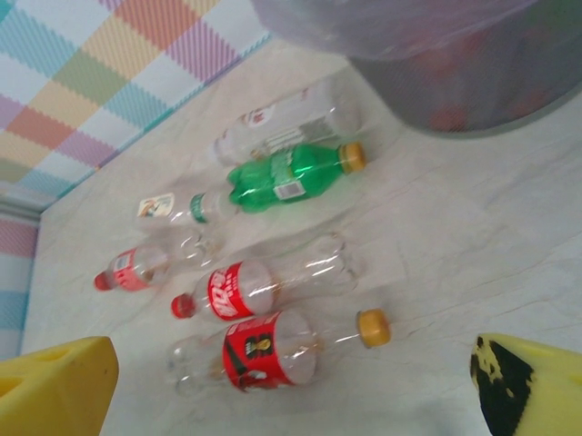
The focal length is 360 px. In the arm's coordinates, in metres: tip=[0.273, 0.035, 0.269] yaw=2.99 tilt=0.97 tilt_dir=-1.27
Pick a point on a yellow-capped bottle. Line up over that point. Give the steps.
Yellow-capped bottle: pixel (273, 350)
Going straight down, the gripper lands at: (458, 357)
Offset right in the image ≈ -0.141 m
Offset up in the image ≈ 0.007 m
Image right, in the arm's axes = (cos(yaw), sin(yaw)) = (cos(2.99), sin(2.99)) = (-0.989, 0.151)
Image up, in the arm's axes = (-sin(yaw), cos(yaw)) = (-0.151, -0.989)
Move = offset right × image right + offset up × image up = -0.141 × (-0.989, 0.151) + 0.007 × (-0.151, -0.989) = (0.138, -0.028) m
Target = tip + move = (0.273, 0.035) + (0.138, -0.028) = (0.411, 0.007) m
Length of the move = √(0.138² + (-0.028)²) = 0.141 m
Lined up to begin with (within 0.02 m)? 0.141 ≥ 0.02, so no
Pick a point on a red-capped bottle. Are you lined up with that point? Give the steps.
Red-capped bottle: pixel (264, 283)
Going straight down, the gripper lands at: (458, 357)
Offset right in the image ≈ -0.164 m
Offset up in the image ≈ 0.072 m
Image right, in the arm's axes = (cos(yaw), sin(yaw)) = (cos(2.99), sin(2.99)) = (-0.989, 0.151)
Image up, in the arm's axes = (-sin(yaw), cos(yaw)) = (-0.151, -0.989)
Move = offset right × image right + offset up × image up = -0.164 × (-0.989, 0.151) + 0.072 × (-0.151, -0.989) = (0.151, -0.096) m
Target = tip + move = (0.273, 0.035) + (0.151, -0.096) = (0.424, -0.061) m
Length of the move = √(0.151² + (-0.096)²) = 0.179 m
Lined up (within 0.02 m)? 0.179 ≥ 0.02, so no
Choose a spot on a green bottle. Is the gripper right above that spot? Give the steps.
Green bottle: pixel (285, 173)
Going straight down, the gripper lands at: (458, 357)
Offset right in the image ≈ -0.129 m
Offset up in the image ≈ 0.185 m
Image right, in the arm's axes = (cos(yaw), sin(yaw)) = (cos(2.99), sin(2.99)) = (-0.989, 0.151)
Image up, in the arm's axes = (-sin(yaw), cos(yaw)) = (-0.151, -0.989)
Move = offset right × image right + offset up × image up = -0.129 × (-0.989, 0.151) + 0.185 × (-0.151, -0.989) = (0.100, -0.202) m
Target = tip + move = (0.273, 0.035) + (0.100, -0.202) = (0.373, -0.167) m
Length of the move = √(0.100² + (-0.202)²) = 0.225 m
Lined up (within 0.02 m)? 0.225 ≥ 0.02, so no
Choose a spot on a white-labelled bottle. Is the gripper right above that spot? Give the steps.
White-labelled bottle: pixel (176, 207)
Going straight down, the gripper lands at: (458, 357)
Offset right in the image ≈ -0.308 m
Offset up in the image ≈ 0.191 m
Image right, in the arm's axes = (cos(yaw), sin(yaw)) = (cos(2.99), sin(2.99)) = (-0.989, 0.151)
Image up, in the arm's axes = (-sin(yaw), cos(yaw)) = (-0.151, -0.989)
Move = offset right × image right + offset up × image up = -0.308 × (-0.989, 0.151) + 0.191 × (-0.151, -0.989) = (0.276, -0.235) m
Target = tip + move = (0.273, 0.035) + (0.276, -0.235) = (0.549, -0.200) m
Length of the move = √(0.276² + (-0.235)²) = 0.362 m
Lined up (within 0.02 m)? 0.362 ≥ 0.02, so no
